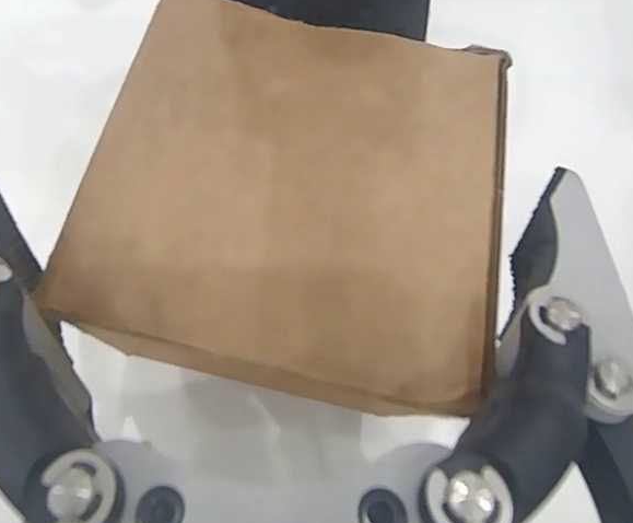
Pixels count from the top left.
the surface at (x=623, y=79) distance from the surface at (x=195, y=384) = 8.3 inches.
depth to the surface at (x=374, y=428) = 6.8 inches.
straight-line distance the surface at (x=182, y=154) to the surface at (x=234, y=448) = 3.9 inches.
